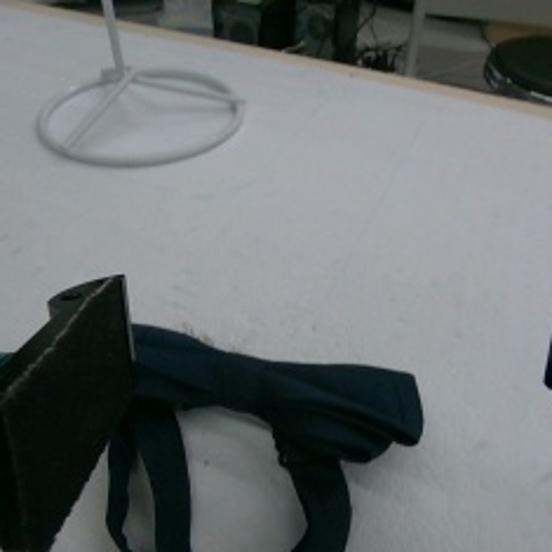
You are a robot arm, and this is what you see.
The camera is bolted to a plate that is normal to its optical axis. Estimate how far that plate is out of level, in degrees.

46°.

